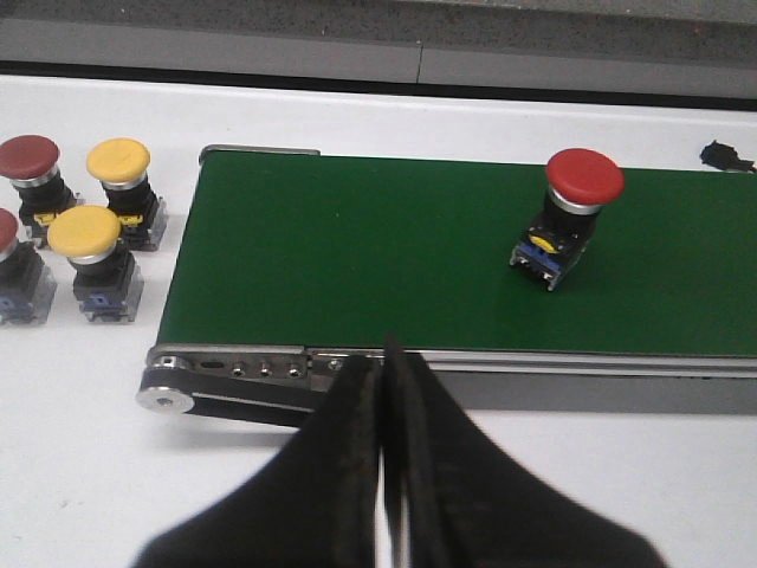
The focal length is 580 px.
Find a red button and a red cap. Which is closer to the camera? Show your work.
Red button: at (8, 225), depth ≈ 33.8 cm
Red cap: at (584, 176), depth ≈ 30.3 cm
Comparison: 30.3 < 33.8
Closer: red cap
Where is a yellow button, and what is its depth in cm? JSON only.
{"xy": [116, 160], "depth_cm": 37.5}
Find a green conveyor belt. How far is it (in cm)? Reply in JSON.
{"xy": [311, 251], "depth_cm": 34.6}
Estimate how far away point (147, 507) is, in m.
0.317
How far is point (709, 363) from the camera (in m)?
0.323
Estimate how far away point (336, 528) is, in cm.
5.6
